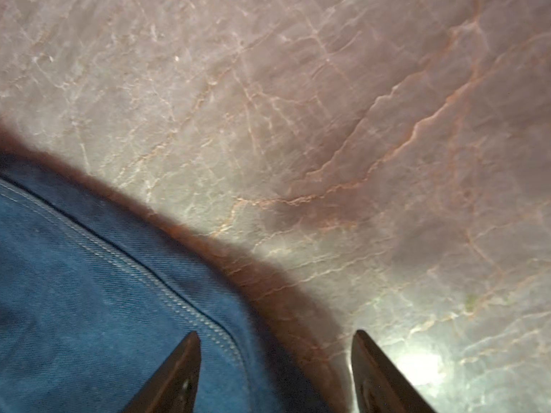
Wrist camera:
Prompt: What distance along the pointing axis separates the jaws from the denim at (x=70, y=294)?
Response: 2.4 in.

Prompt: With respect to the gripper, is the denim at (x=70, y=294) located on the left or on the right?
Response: left

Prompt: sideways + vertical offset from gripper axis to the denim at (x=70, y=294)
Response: 5.4 in left and 1.4 in down.

